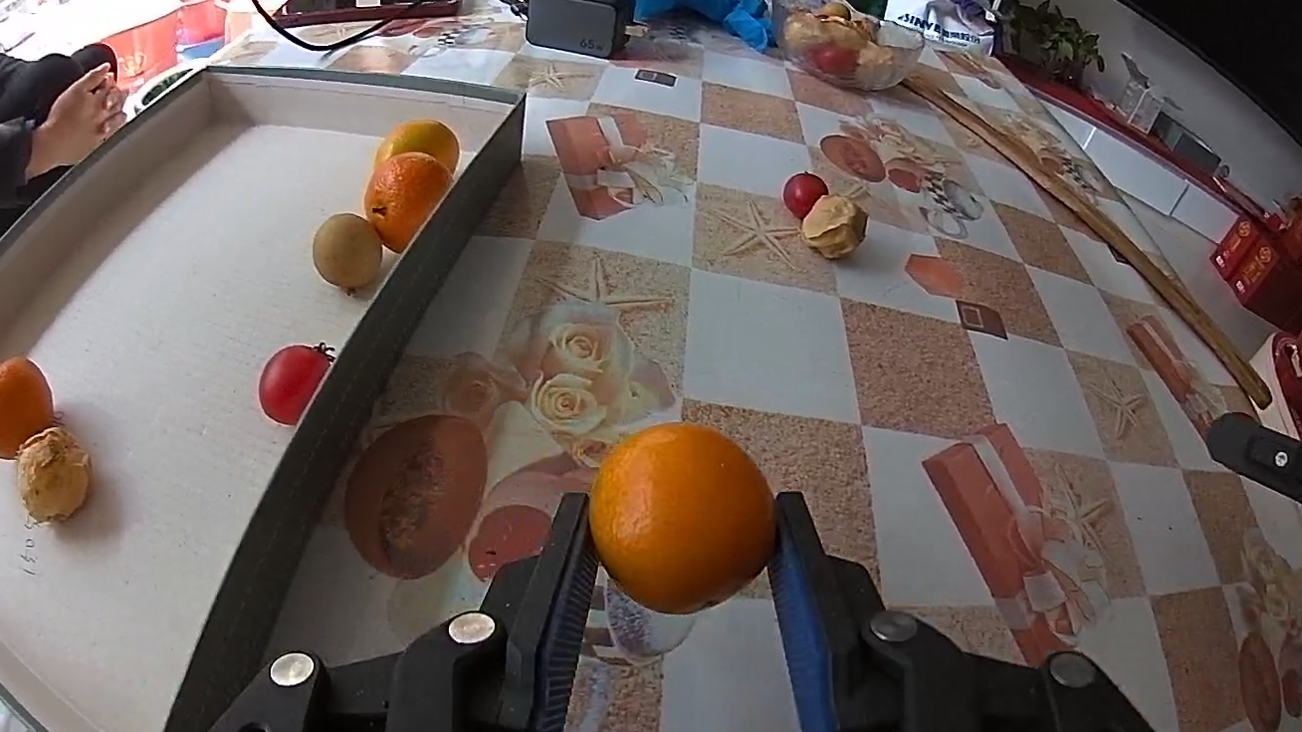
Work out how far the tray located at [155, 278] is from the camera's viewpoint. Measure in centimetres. 17.8 cm
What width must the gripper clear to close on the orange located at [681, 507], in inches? 1.2 in
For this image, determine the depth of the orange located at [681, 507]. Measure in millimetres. 98 mm
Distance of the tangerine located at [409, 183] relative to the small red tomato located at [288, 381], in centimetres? 8.1 cm
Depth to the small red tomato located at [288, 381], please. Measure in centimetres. 14.7 cm
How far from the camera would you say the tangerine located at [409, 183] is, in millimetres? 190 mm
